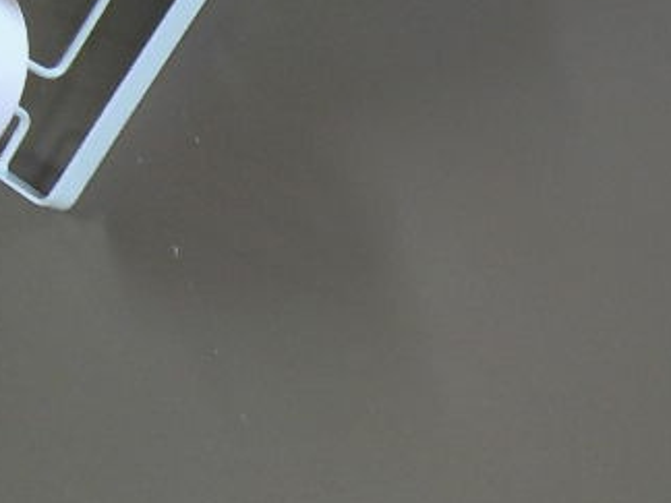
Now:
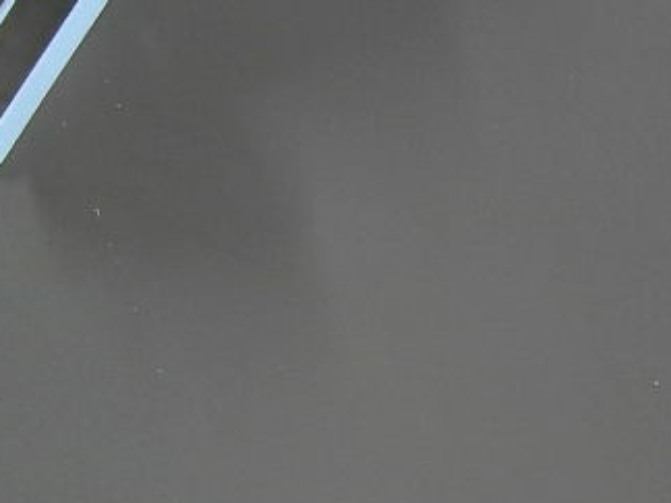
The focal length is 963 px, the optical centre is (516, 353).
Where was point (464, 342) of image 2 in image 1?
[571, 380]
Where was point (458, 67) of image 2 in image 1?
[557, 86]
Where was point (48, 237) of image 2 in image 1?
[125, 279]
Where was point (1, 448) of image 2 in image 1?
out of view
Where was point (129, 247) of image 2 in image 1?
[210, 288]
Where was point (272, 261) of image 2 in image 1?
[362, 299]
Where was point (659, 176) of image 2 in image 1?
out of view
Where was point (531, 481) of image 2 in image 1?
out of view
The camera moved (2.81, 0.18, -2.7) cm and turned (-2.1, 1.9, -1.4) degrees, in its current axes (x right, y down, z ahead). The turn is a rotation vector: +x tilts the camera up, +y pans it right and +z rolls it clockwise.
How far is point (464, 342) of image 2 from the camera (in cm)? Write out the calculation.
Match in image 1: (571, 380)
Lens distortion: small
With the camera's turn undone = (571, 380) rotated by (2.1, -1.9, 1.4) degrees = (539, 346)
Disparity in x = 539 − 464 = 75 px
Pixels from centre = 539 − 516 = 23 px
Depth = (focal length × move right − pixels from centre × move ahead) ÷ disparity = (963 × 2.81 − 23 × (-2.7)) ÷ 75 = (2706.03 − (-62.1)) ÷ 75 = 2768.13 ÷ 75 = 36.9 cm
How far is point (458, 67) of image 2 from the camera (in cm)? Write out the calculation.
Match in image 1: (557, 86)
Lens distortion: small
With the camera's turn undone = (557, 86) rotated by (2.1, -1.9, 1.4) degrees = (532, 49)
Disparity in x = 532 − 458 = 74 px
Pixels from centre = 532 − 516 = 16 px
Depth = (focal length × move right − pixels from centre × move ahead) ÷ disparity = (963 × 2.81 − 16 × (-2.7)) ÷ 74 = (2706.03 − (-43.2)) ÷ 74 = 2749.23 ÷ 74 = 37.2 cm
